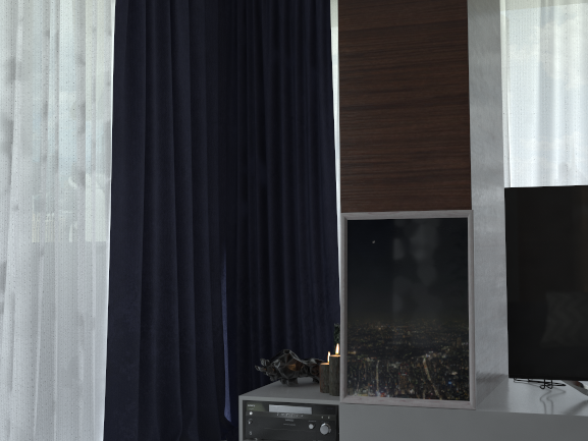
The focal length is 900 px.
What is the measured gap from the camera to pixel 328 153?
4920 millimetres

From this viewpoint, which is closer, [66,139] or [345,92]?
[345,92]

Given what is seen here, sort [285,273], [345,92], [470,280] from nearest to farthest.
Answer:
[470,280] < [345,92] < [285,273]

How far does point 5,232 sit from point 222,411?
2.09 meters

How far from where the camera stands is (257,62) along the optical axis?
5063 mm

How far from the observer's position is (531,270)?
3270 mm

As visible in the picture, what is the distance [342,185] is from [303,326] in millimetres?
1703

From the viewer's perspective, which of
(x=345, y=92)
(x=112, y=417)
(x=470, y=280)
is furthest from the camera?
(x=112, y=417)

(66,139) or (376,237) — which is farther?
(66,139)

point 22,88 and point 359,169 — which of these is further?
point 22,88

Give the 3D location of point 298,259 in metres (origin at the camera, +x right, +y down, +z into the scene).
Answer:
(0.02, 0.21, 5.01)

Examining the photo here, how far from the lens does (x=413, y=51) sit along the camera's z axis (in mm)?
3297

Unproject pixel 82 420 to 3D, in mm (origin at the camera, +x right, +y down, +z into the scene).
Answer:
(-878, 828, 3807)

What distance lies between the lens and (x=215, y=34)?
5012mm

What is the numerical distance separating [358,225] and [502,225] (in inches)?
33.4

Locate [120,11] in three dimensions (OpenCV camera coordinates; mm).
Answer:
(-794, -960, 4141)

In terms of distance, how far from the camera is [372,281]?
3320 mm

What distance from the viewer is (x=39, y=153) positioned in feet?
11.8

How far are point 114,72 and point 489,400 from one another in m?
2.17

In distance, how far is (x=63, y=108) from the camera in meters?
3.81

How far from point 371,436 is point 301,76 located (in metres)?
2.35

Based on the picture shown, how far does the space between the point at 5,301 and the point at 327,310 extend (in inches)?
77.1

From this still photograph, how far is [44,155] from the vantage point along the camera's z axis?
359 centimetres
